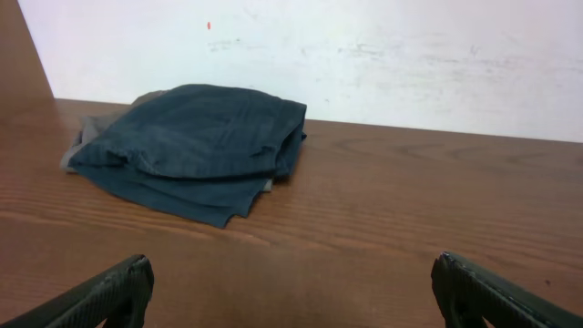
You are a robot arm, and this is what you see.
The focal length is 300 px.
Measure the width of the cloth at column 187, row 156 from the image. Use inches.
My estimate is 9.6in.
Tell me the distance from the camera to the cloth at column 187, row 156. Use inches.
14.2in, roughly.
